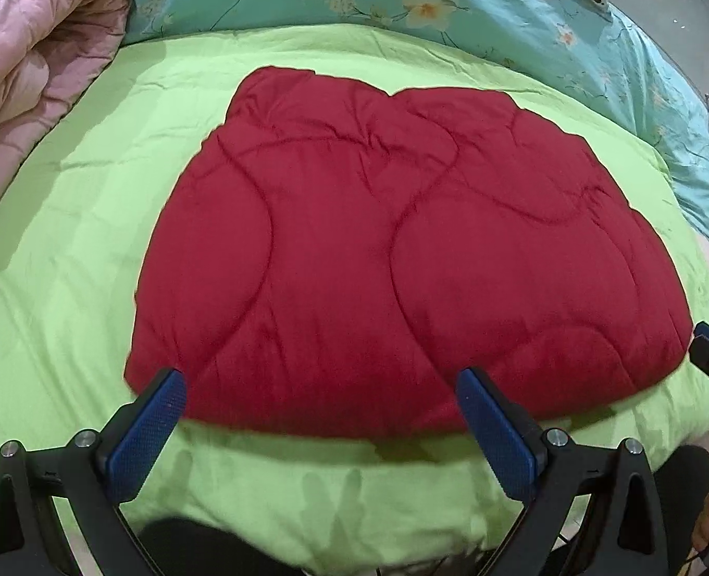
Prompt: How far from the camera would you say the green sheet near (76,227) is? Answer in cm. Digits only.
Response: 23.3

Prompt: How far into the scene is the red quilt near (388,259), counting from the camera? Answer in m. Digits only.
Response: 0.160

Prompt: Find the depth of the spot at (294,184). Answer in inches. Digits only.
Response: 6.9

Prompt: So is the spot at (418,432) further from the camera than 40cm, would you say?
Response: No.

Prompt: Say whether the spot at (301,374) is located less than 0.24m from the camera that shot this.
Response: Yes.

